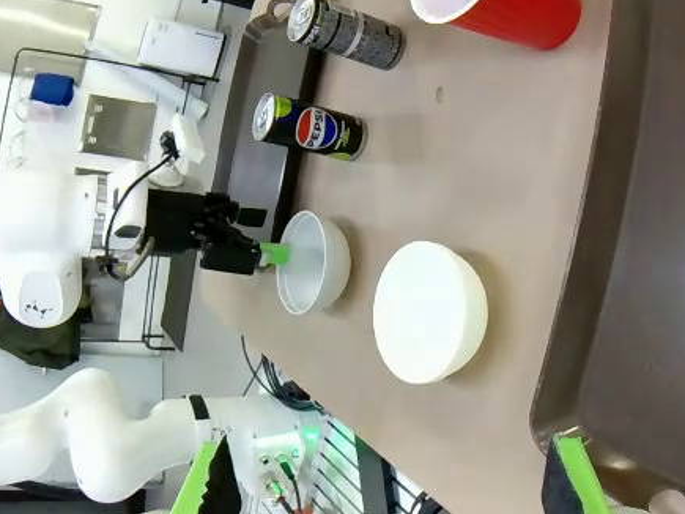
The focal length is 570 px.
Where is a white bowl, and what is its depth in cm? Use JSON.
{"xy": [429, 297], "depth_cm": 45.5}
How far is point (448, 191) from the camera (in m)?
0.497
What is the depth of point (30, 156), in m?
3.265
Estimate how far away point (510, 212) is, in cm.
43.8
